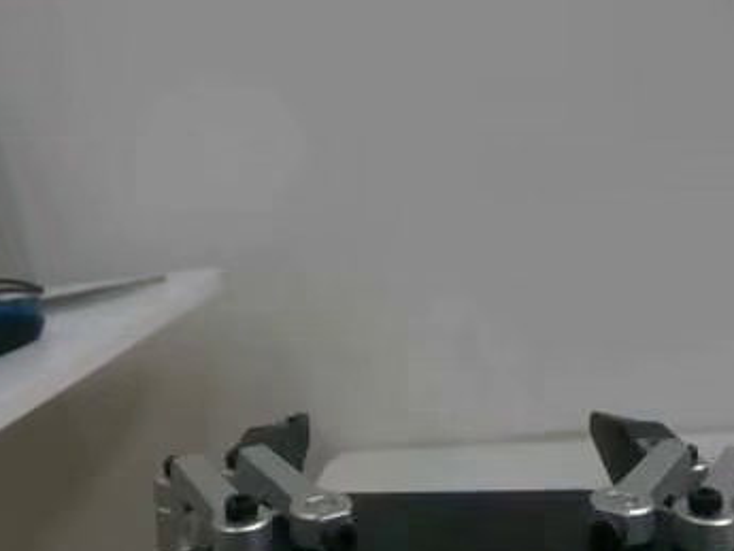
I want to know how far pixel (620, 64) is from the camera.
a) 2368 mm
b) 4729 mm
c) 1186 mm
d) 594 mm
d
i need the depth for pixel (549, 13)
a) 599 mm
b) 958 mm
a
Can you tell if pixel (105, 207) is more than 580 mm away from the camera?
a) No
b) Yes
b
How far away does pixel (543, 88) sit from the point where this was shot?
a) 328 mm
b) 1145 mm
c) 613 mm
c
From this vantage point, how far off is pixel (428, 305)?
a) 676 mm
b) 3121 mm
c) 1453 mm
a
